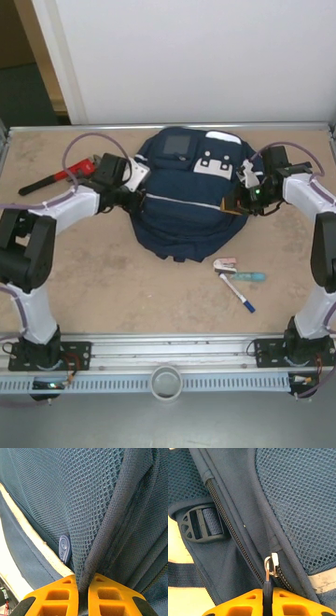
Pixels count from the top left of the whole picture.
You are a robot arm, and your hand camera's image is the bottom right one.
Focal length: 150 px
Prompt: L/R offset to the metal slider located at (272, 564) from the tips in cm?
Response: right by 0.3 cm

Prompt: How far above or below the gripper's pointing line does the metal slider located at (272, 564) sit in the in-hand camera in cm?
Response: up by 2.1 cm

